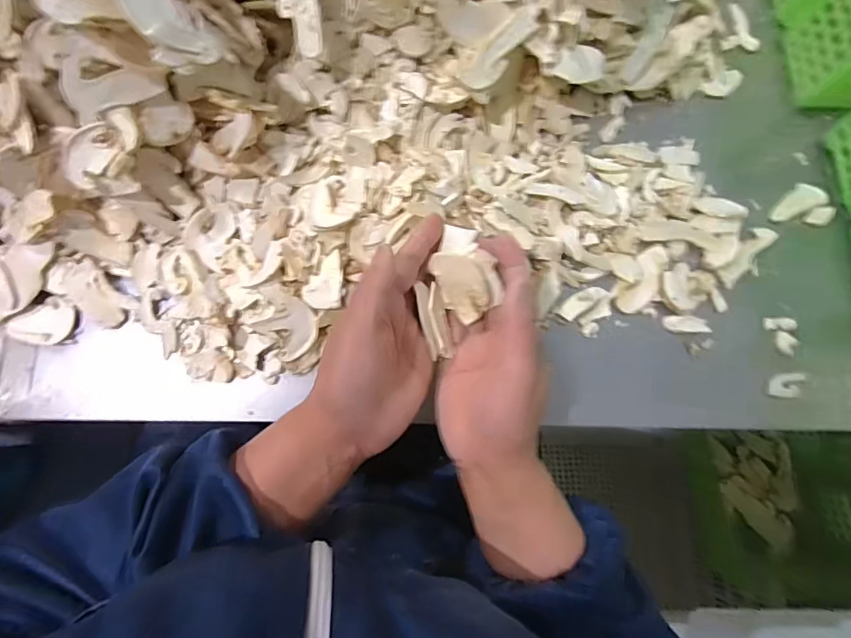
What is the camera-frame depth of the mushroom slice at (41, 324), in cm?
43.8
